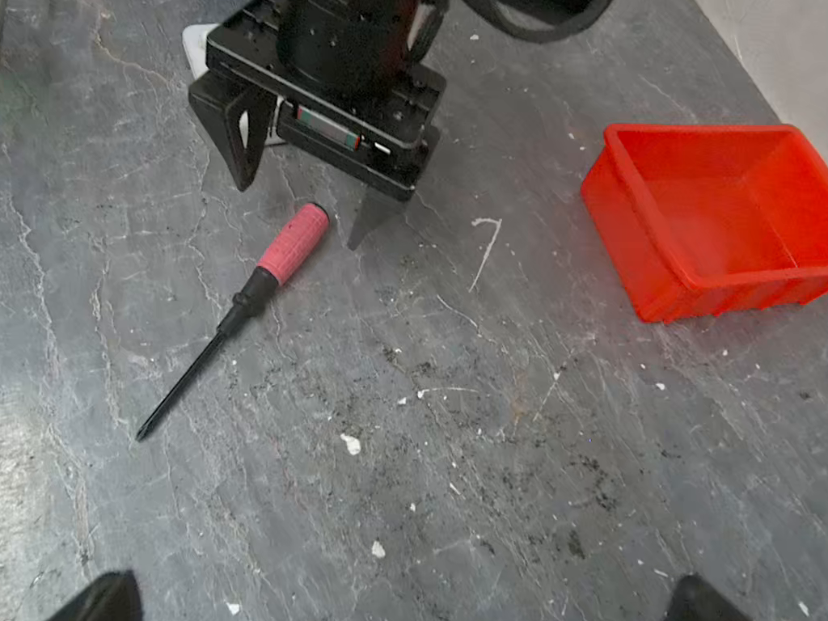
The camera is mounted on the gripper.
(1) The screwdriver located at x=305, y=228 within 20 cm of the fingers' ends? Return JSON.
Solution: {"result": false}
